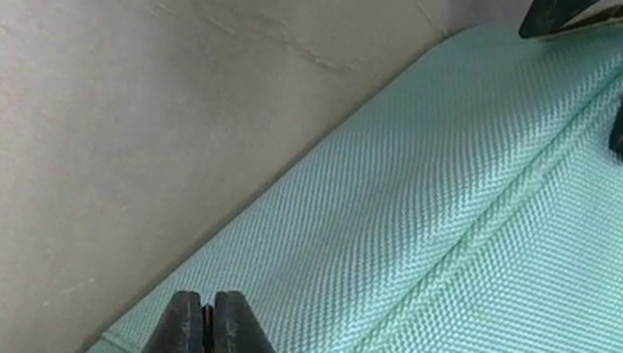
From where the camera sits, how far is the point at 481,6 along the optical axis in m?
0.310

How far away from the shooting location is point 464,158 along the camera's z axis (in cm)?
20.0

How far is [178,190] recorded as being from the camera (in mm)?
239

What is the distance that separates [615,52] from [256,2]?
107 mm

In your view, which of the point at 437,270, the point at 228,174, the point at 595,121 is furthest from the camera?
the point at 228,174

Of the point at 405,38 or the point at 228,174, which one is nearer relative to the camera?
the point at 228,174

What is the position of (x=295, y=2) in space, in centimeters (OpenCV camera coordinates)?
(-0.6, -5.7, 26.1)

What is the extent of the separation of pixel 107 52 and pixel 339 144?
0.252 ft

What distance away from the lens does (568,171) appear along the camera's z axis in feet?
0.674

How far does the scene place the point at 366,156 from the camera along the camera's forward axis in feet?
0.747

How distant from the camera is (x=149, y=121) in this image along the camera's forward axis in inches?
9.15

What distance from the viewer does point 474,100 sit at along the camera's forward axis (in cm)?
22.5

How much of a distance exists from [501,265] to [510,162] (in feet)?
0.086

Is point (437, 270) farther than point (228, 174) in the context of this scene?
No

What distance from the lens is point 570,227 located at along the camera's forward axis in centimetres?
20.4

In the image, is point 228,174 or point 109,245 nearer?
point 109,245

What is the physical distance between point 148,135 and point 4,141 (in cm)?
4.4

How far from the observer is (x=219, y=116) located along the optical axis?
0.246 meters

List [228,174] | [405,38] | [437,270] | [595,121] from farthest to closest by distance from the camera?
[405,38]
[228,174]
[595,121]
[437,270]

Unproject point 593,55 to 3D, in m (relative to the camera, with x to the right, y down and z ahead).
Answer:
(0.075, -0.032, 0.219)

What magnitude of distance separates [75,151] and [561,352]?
0.142m

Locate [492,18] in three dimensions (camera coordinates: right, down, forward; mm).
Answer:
(69, -61, 313)

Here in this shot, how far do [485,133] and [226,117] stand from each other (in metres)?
0.084
